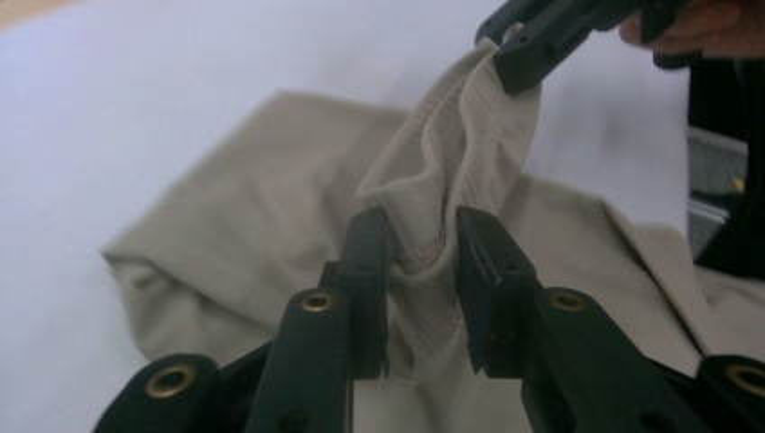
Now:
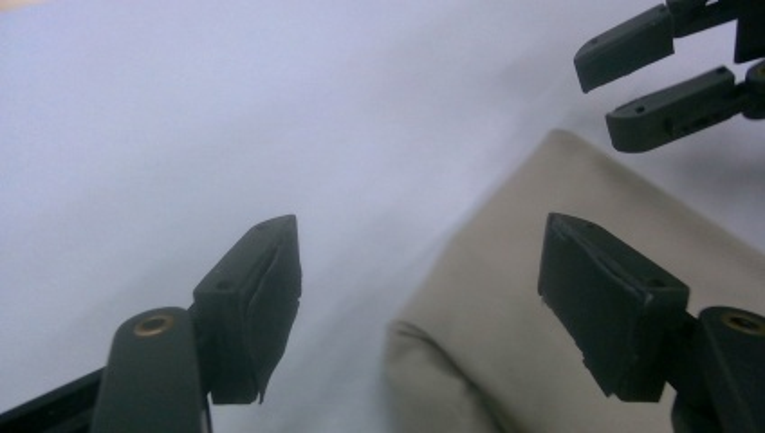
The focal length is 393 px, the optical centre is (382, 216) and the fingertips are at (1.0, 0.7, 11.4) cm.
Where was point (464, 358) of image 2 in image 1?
[203, 286]
